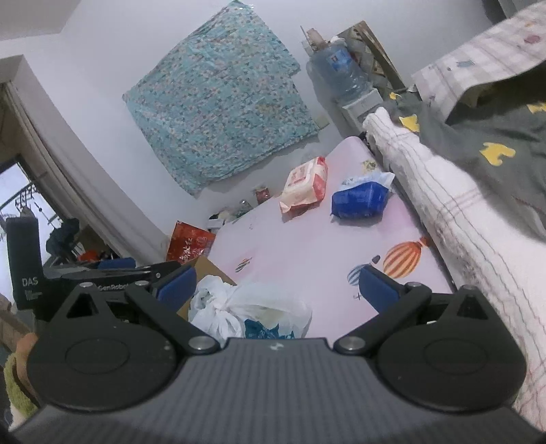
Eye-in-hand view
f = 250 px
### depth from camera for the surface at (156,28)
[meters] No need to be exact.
1.65 meters or so.

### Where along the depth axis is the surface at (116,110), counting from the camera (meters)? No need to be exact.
I'd estimate 1.97 meters.

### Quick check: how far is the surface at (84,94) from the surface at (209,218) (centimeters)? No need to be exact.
Around 175 centimeters.

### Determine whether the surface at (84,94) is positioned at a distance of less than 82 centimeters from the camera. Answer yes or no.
no

